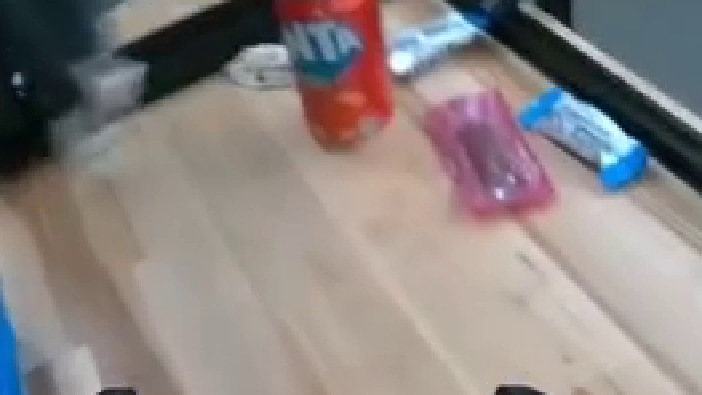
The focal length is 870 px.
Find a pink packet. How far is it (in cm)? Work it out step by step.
Position in the image: (476, 137)
Opposite edges: (449, 174), (523, 138)
Size in pixels = √((523 - 449)² + (174 - 138)²) = 82 px
Physical size ≈ 5.4 cm
Distance from the camera = focal length · physical size / size in pixels = 870 · 5.4 / 82 = 57.3 cm
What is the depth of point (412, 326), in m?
0.490
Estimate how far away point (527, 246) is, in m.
0.507
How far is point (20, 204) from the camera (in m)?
0.666
